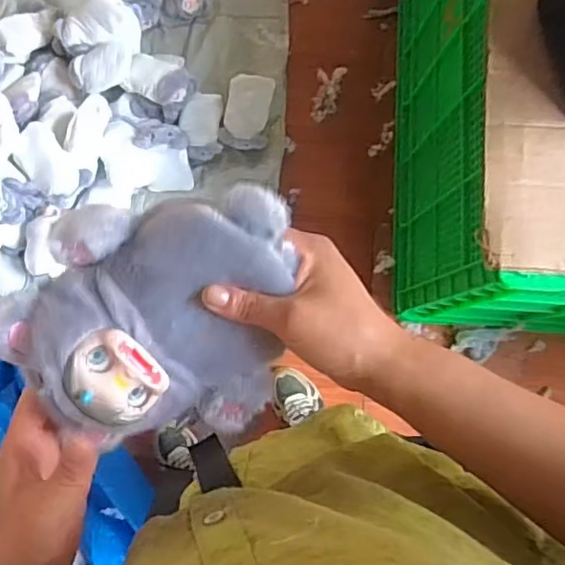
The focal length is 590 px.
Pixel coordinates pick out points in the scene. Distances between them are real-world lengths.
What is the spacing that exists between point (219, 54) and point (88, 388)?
4.362 ft

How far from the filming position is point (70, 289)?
0.342 meters

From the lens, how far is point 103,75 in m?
1.341

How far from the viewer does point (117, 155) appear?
4.295ft

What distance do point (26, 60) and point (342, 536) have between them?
146.5cm

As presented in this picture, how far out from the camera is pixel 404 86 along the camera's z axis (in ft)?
4.793

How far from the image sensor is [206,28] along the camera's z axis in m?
1.495

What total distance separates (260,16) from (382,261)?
0.683m

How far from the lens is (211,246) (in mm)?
328

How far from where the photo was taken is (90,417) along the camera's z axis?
342 mm

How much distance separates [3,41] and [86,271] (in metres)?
1.284

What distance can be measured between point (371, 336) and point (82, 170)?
41.57 inches

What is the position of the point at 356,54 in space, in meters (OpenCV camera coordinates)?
(0.167, -0.580, 1.564)

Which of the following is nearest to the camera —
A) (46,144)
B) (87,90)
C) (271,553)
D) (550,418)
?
(271,553)

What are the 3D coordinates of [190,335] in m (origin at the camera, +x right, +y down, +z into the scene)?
(-0.060, 0.033, 0.362)

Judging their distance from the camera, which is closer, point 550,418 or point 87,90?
point 550,418

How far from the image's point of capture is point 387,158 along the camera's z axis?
149.0 cm

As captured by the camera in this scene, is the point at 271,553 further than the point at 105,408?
No

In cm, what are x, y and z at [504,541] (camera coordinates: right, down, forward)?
(12.6, 15.4, 37.6)

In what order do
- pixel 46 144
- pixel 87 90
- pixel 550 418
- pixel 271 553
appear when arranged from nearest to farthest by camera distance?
pixel 271 553 → pixel 550 418 → pixel 46 144 → pixel 87 90

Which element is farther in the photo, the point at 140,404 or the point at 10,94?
the point at 10,94

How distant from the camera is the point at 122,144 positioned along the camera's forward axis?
1.312 metres

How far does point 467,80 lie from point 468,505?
903 millimetres
